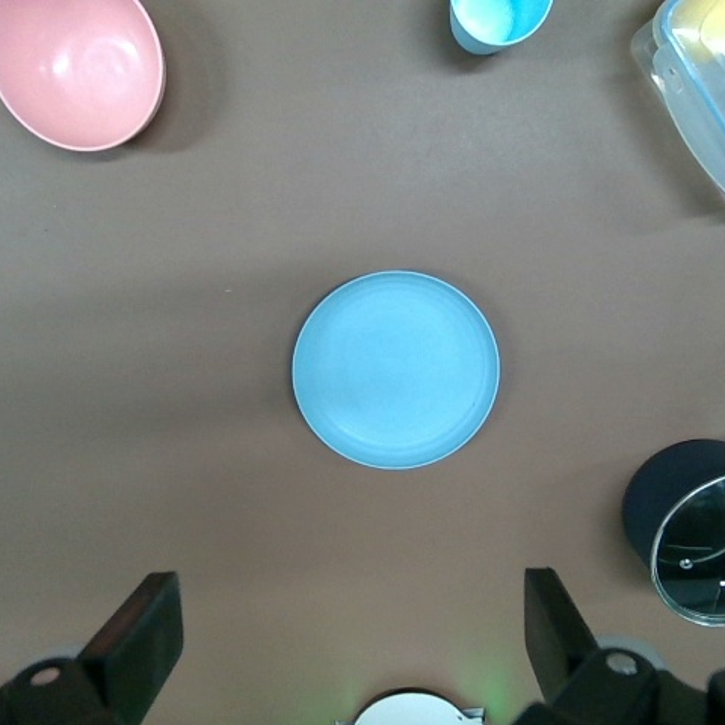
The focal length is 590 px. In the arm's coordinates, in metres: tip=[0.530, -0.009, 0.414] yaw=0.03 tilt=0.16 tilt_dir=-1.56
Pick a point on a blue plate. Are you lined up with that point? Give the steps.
Blue plate: pixel (394, 361)
Going straight down, the gripper lands at: (378, 309)
Gap right in the image: about 0.014 m
Gap up in the image: about -0.051 m
Image right, in the arm's axes = (cos(yaw), sin(yaw)) = (cos(0.03), sin(0.03)) = (1.000, 0.030)
Image up, in the arm's axes = (-sin(yaw), cos(yaw)) = (-0.030, 1.000)
Move = gap right * image right + gap up * image up = 0.014 * (1.000, 0.030) + (-0.051) * (-0.030, 1.000) = (0.016, -0.051) m
Goal = tip + move = (0.530, -0.009) + (0.016, -0.051) = (0.546, -0.060) m
Distance to move = sqrt(0.016^2 + (-0.051)^2) = 0.053 m
Lined up (within 0.02 m)? 0.053 >= 0.02, so no
